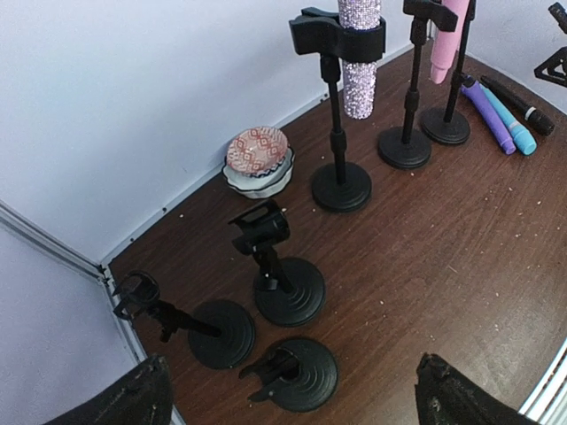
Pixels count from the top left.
(1) Compute the displacement from the fingertips to the purple microphone at x=359, y=15 in the end-effector frame.
Solution: Right by 5.8 cm, then up by 16.6 cm, then forward by 21.9 cm
